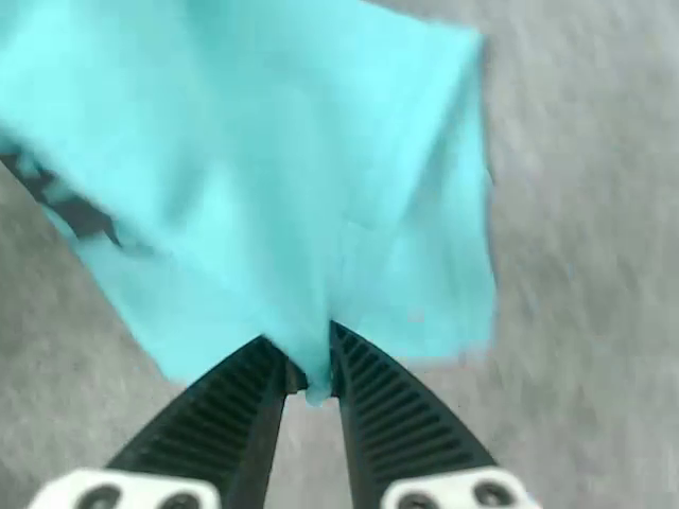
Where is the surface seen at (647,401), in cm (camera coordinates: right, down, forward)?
(15.8, 7.8, 25.5)

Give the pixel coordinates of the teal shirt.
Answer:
(264, 159)

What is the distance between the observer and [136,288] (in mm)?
203

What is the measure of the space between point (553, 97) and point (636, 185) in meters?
0.057

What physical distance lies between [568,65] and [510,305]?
0.355ft

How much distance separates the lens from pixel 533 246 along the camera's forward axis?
0.723 feet

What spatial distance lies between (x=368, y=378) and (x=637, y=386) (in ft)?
0.678

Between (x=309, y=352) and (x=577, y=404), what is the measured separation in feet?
0.627

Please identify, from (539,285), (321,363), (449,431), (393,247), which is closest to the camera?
(449,431)

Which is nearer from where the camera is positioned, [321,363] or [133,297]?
[321,363]

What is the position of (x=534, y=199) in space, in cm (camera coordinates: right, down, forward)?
(8.2, -2.4, 21.3)

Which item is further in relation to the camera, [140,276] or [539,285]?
[539,285]

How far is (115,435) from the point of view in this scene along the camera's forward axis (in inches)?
9.52

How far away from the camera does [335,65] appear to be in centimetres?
17.6

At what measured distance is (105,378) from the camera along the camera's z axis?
230 mm

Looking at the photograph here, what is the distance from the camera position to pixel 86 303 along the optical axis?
216mm

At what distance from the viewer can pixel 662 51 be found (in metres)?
0.194

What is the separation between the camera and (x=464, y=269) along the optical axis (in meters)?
0.208
